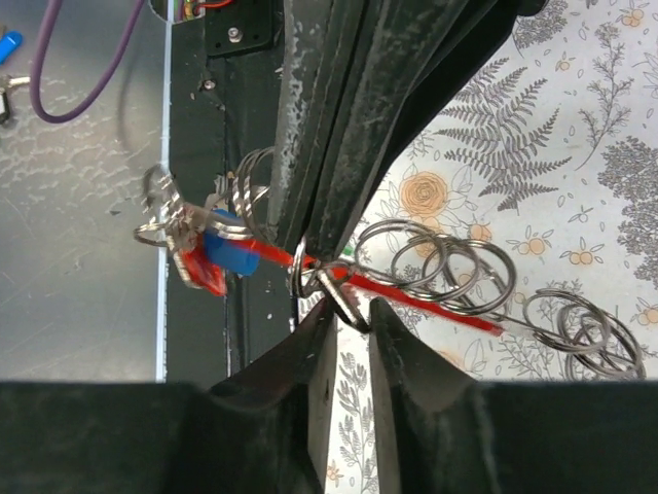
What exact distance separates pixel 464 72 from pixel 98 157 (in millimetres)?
448

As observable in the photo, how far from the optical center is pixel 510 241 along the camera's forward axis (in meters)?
0.344

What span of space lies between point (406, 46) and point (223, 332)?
352 mm

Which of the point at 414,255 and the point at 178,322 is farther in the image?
the point at 178,322

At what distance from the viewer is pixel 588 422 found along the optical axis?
0.031 meters

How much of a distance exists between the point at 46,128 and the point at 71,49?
93 millimetres

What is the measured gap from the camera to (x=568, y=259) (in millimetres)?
330

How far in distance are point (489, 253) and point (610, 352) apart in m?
0.111

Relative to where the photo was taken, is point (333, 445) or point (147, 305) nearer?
point (333, 445)

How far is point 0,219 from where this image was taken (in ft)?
1.573

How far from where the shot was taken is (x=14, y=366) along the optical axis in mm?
438

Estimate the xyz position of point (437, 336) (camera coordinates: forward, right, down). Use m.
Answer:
(0.345, 0.086, 0.070)

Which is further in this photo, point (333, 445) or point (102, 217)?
point (102, 217)

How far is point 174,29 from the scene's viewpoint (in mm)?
471

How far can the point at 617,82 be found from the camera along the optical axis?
34.6 cm

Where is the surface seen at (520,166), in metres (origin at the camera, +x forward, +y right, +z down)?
(0.354, 0.156, -0.066)

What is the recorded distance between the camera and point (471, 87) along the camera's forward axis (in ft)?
1.239

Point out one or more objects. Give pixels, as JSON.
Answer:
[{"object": "blue-tagged key", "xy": [228, 255]}, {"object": "metal key blade", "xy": [341, 292]}, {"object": "thin steel keyring", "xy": [296, 262]}, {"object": "red strip", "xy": [408, 298]}, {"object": "red-tagged key", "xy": [195, 267]}]
